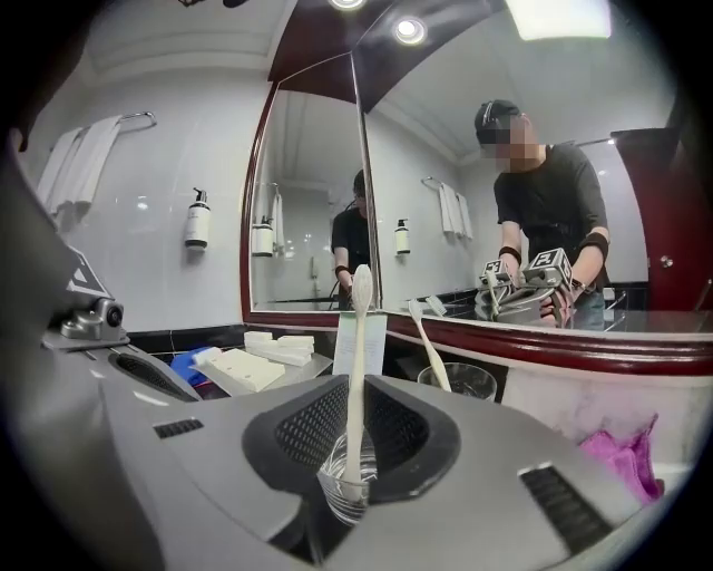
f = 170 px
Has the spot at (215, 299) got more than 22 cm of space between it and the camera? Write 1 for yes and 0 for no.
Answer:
1
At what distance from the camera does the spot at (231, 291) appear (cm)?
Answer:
41.9 cm
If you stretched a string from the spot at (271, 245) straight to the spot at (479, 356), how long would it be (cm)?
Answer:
67.3 cm
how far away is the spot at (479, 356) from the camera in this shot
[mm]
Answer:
159 mm
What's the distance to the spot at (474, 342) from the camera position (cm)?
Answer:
16.7 cm
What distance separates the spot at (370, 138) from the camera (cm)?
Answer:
72.3 cm
